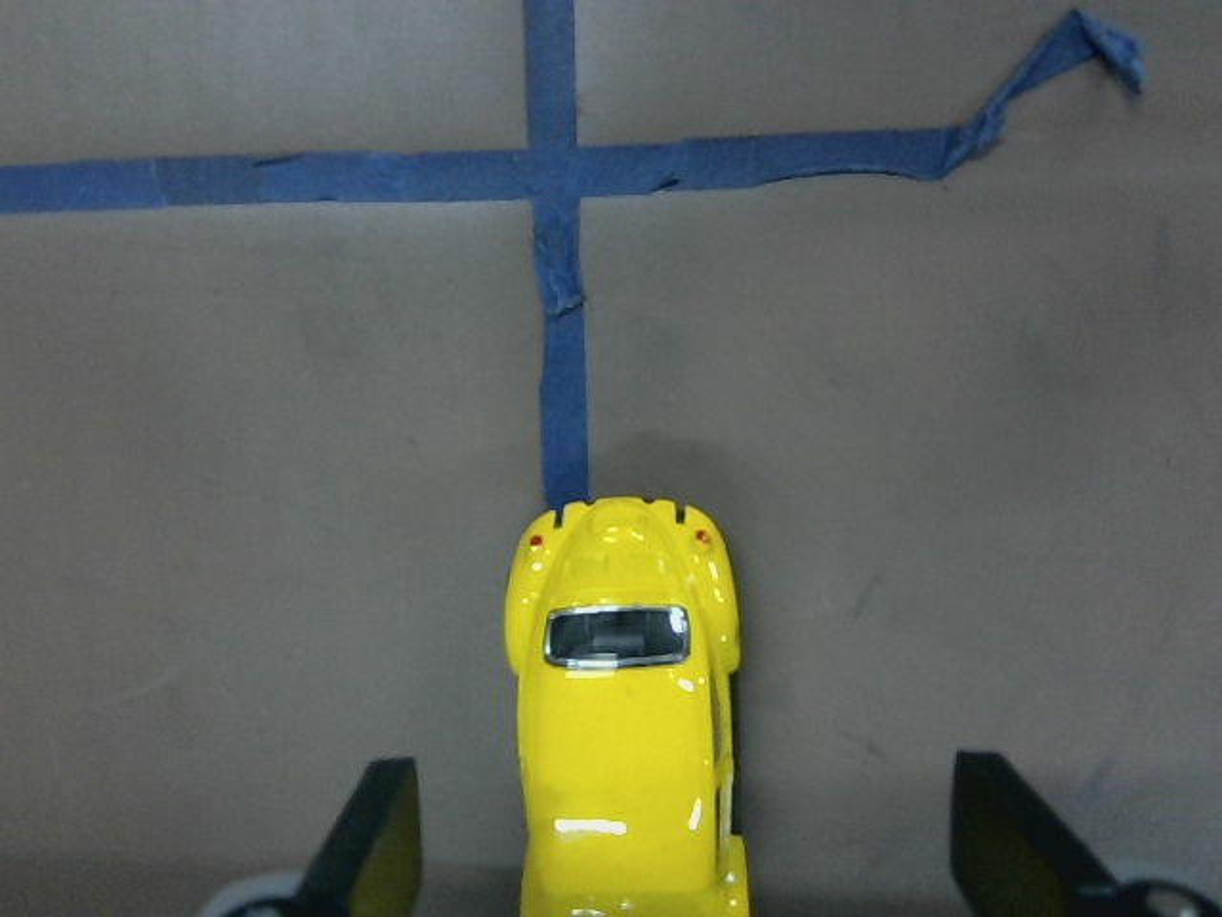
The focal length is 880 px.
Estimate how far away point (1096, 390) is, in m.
0.180
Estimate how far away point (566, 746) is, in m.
0.158
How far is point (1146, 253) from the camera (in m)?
0.175
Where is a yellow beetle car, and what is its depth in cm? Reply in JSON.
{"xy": [621, 606], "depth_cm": 16.1}
